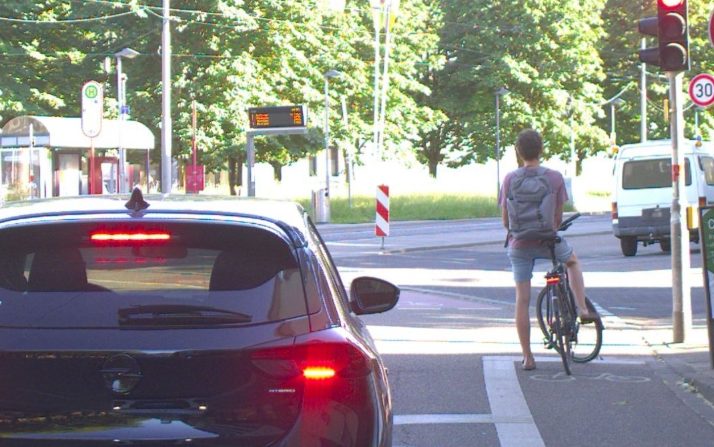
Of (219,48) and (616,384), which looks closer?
(616,384)

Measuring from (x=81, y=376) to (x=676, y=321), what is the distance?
17985mm

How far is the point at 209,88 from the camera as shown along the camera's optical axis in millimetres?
75216

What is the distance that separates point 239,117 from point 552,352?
2329 inches

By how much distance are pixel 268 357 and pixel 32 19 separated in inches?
2766

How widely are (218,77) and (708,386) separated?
60447 mm

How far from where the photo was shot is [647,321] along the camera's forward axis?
23.9 m

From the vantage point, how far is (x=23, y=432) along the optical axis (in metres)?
6.96

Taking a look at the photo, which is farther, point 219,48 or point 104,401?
point 219,48

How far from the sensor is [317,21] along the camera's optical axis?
3083 inches

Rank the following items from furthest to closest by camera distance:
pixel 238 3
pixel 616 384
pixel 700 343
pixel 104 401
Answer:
pixel 238 3
pixel 700 343
pixel 616 384
pixel 104 401

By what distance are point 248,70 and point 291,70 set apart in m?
4.48

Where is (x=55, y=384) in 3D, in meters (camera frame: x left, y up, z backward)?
(0.92, -0.49, -6.95)

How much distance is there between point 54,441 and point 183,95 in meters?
70.6

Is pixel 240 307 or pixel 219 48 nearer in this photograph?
pixel 240 307

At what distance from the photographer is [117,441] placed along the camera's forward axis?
6.92m

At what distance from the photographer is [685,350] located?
20554mm

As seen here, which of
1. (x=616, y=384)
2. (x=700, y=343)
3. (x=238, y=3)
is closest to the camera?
(x=616, y=384)

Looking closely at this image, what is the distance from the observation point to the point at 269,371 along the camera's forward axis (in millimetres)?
7021

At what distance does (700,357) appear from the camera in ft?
64.7

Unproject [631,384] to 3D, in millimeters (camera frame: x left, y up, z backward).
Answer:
(-2024, -1180, -16958)

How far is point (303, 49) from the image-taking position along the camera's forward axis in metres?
77.5

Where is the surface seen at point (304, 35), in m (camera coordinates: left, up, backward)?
(1.76, 6.31, -77.02)
